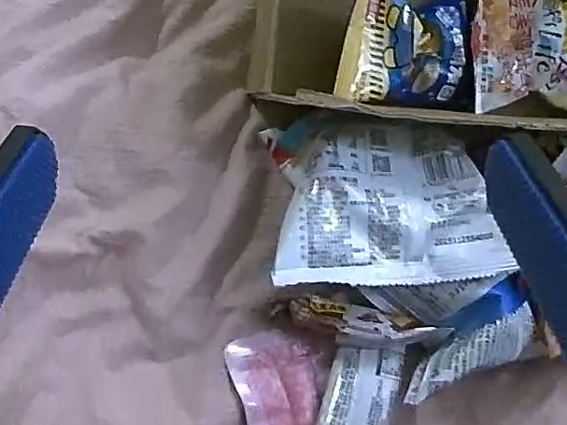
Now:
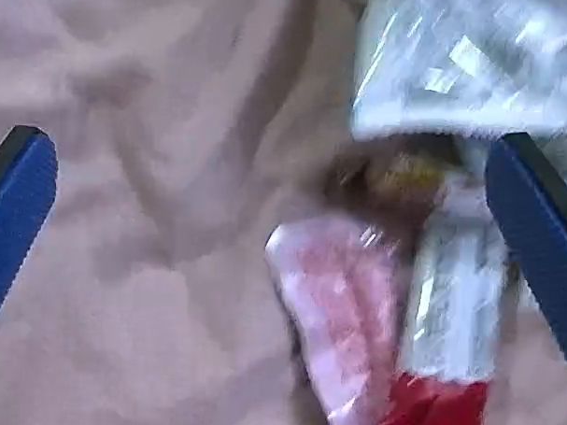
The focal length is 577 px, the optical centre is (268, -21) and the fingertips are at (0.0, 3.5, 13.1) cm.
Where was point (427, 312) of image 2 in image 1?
[335, 402]
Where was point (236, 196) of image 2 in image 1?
[203, 319]
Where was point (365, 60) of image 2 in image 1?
[285, 233]
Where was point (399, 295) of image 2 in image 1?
[318, 390]
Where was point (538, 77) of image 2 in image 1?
[412, 248]
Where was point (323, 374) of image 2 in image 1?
out of view
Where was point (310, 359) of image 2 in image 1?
out of view
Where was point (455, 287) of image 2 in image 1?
[356, 386]
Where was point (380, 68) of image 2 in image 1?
[294, 239]
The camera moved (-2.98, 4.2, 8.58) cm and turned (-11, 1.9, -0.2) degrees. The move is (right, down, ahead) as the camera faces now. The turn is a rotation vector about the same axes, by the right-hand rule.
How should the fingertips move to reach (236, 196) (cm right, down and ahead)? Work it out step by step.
Match in image 1: (203, 319)
Lens distortion: too large to triangulate
Estimated depth ≈ 18.3 cm
Right of the camera ≈ -1.1 cm
Down from the camera ≈ 7.2 cm
From the fingertips = (right, down, depth) − fingertips = (-1.1, 7.2, 18.3) − (0.0, 3.5, 13.1) = (-1.1, 3.7, 5.2) cm
Would closing now pinch that exact spot? no
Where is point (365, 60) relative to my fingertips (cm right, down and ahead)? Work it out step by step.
Match in image 1: (285, 233)
Lens distortion: noticeable, but triangulation still works here
Without the rotation = (285, 233) rotated by (11, -1.9, 0.2) degrees = (265, 110)
Parallax in x = 265 − 365 = -100 px
Pixels from centre = 265 − 268 = -3 px
Depth = (focal length × move right − pixels from centre × move ahead) / parallax = (577 × (-2.98) − (-3) × 8.58) / (-100) = (-1719.46 − (-25.74)) / (-100) = -1693.72 / (-100) = 16.9 cm
Right of the camera = (x − centre x) × depth / focal length = (365 − 268) × 16.9 / 577 = 2.8 cm
Down from the camera = (y − centre y) × depth / focal length = (60 − (-21)) × 16.9 / 577 = 2.4 cm
From the fingertips = (right, down, depth) − fingertips = (2.8, 2.4, 16.9) − (0.0, 3.5, 13.1) = (2.8, -1.1, 3.8) cm
Would closing now pinch that exact spot? no
